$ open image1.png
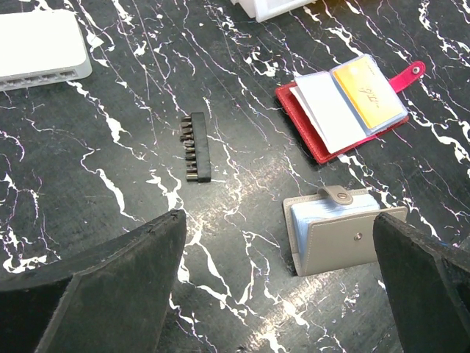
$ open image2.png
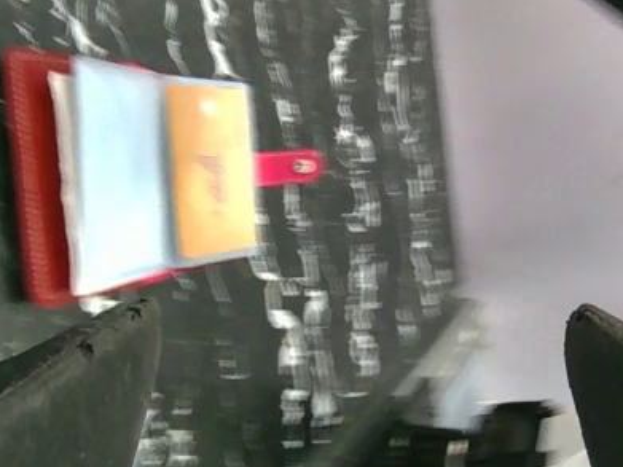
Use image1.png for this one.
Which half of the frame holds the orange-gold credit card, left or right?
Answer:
right
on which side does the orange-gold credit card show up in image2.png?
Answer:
left
